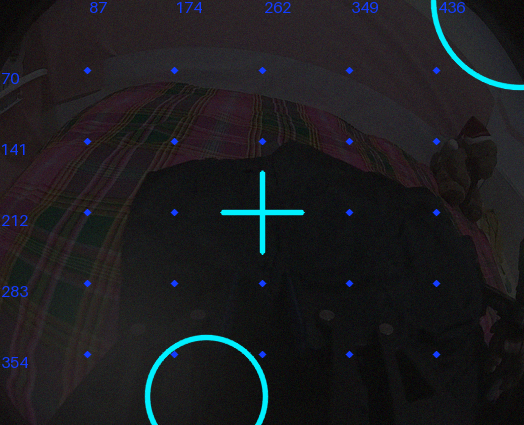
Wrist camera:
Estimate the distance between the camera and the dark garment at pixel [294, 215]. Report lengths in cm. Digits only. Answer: 14.0
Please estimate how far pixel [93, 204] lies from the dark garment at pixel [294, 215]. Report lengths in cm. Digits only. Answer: 20.8
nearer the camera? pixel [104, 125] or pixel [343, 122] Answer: pixel [104, 125]
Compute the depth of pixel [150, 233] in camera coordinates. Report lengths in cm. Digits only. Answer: 11.4
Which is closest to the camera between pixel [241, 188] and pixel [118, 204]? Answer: pixel [241, 188]
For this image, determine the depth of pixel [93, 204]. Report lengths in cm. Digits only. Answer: 16.4
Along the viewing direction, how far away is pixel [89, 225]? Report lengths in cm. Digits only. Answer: 14.7
